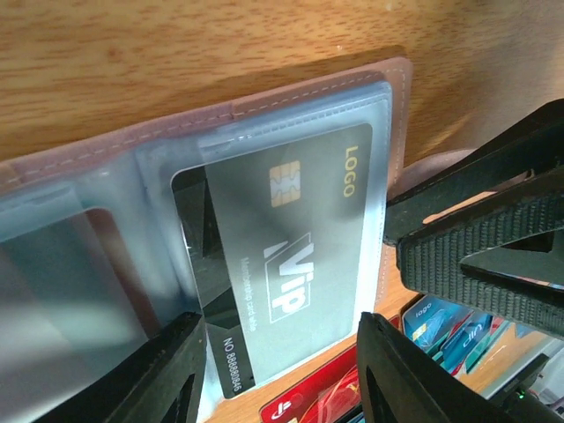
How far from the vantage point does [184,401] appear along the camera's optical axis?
84 millimetres

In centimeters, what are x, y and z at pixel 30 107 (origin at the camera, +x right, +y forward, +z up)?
(-4.4, 6.1, 1.8)

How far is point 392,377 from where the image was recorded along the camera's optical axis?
7.1 cm

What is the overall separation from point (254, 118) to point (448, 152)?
0.090 metres

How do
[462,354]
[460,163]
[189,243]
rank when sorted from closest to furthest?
1. [189,243]
2. [460,163]
3. [462,354]

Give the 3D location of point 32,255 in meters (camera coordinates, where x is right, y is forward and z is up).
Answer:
(-0.050, 0.069, -0.009)

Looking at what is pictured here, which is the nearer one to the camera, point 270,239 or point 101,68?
point 101,68

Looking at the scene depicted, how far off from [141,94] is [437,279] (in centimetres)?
8.7

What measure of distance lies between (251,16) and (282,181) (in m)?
0.038

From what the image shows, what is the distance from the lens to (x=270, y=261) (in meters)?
0.099

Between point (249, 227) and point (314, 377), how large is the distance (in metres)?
0.105

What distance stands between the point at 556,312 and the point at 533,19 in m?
0.107

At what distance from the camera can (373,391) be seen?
0.281 ft

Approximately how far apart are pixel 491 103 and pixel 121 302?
0.494 feet

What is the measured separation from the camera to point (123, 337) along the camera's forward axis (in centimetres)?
8.9

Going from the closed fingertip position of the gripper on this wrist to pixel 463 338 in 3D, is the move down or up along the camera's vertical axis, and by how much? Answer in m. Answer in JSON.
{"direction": "down", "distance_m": 0.058}

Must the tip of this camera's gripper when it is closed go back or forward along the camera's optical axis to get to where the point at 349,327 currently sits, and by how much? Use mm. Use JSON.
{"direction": "forward", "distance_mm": 42}

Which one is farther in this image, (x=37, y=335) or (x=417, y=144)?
(x=417, y=144)

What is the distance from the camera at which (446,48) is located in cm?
11.0

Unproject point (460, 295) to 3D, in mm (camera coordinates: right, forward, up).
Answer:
(50, 95, -24)

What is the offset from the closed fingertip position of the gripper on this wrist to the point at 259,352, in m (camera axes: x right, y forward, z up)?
(-0.007, 0.021, -0.015)

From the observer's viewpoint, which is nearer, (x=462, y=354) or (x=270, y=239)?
(x=270, y=239)

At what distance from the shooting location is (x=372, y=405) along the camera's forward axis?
8.5 cm

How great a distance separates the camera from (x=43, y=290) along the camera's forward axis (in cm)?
7.3

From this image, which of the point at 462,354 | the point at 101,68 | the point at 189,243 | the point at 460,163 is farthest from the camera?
the point at 462,354

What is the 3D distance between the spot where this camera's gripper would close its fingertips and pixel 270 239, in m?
0.026

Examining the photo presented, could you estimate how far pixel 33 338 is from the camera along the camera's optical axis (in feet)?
0.253
